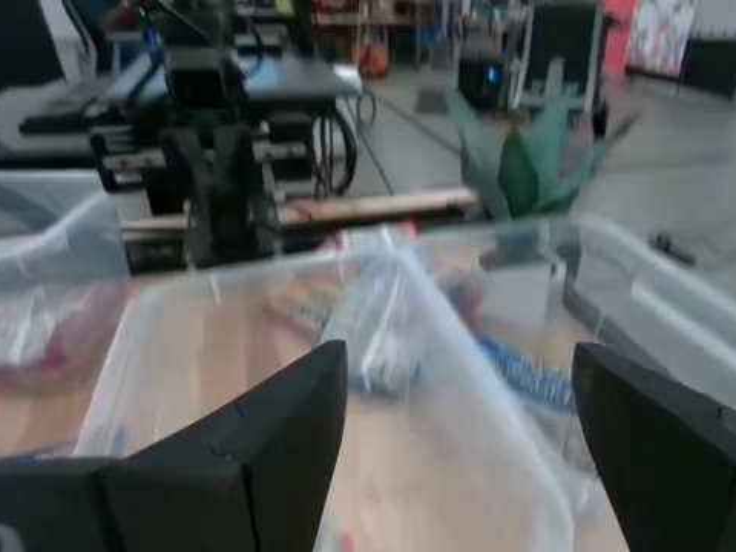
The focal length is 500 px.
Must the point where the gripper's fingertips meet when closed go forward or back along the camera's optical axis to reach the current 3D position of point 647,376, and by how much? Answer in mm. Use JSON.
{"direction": "back", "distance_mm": 26}

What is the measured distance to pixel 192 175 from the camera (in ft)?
1.465

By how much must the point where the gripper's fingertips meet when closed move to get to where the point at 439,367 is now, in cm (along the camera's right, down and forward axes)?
(2.4, 3.8, 20.1)

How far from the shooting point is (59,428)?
435 millimetres

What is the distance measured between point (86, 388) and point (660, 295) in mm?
497

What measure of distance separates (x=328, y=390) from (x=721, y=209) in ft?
11.258

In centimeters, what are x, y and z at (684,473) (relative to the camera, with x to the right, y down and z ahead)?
(4.4, 2.8, 6.5)

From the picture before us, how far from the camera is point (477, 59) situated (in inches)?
180.47

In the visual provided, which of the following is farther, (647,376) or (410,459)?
(410,459)

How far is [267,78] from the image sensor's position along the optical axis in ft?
3.514

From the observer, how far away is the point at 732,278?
211.0cm

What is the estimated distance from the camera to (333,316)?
384mm

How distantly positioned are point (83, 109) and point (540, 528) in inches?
41.75

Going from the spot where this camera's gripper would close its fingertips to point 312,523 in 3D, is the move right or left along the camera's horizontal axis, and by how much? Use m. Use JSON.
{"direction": "left", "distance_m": 0.031}

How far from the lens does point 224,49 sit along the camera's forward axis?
0.484 metres

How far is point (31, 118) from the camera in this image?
3.077ft

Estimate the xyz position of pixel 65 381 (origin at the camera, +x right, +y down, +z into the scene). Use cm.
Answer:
(-27.0, 9.4, 47.2)

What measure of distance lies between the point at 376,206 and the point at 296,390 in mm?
712

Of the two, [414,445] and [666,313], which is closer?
[666,313]

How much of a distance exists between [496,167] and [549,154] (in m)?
0.057

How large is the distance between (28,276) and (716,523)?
1.505 ft

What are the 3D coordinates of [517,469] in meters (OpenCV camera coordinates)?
(0.066, 0.086, 0.214)

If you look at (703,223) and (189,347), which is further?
(703,223)

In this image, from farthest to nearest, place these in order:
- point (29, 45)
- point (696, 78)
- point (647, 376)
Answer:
1. point (696, 78)
2. point (29, 45)
3. point (647, 376)

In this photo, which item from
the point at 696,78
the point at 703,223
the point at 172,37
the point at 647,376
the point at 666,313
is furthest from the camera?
the point at 696,78

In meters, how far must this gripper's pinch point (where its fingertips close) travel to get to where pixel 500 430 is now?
0.140

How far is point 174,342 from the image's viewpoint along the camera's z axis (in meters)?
0.348
